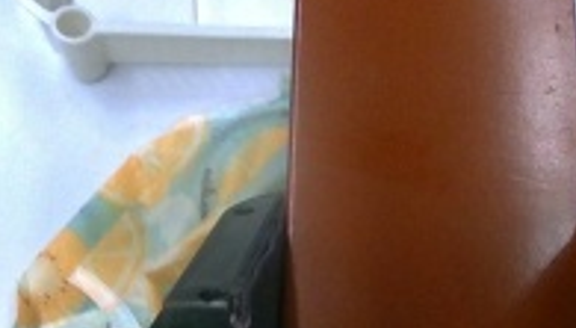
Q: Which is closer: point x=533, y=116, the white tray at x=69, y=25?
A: point x=533, y=116
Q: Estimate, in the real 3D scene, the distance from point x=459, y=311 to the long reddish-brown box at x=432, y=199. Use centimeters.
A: 1.5 centimetres
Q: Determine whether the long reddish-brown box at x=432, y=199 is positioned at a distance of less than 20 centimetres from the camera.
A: yes
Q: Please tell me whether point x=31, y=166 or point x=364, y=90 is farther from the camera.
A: point x=31, y=166
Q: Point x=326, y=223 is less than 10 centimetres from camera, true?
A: yes
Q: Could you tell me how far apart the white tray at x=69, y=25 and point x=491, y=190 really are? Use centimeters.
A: 22.3 centimetres
